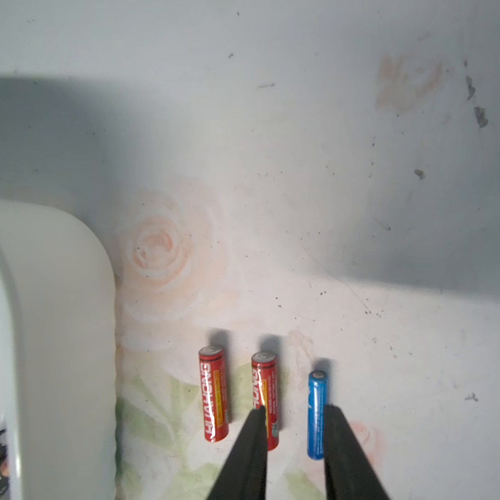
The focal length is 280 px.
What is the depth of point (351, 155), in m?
0.136
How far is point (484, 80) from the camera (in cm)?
12.2
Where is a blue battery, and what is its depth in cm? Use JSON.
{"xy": [316, 413], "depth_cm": 14.8}
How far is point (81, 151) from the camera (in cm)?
16.2
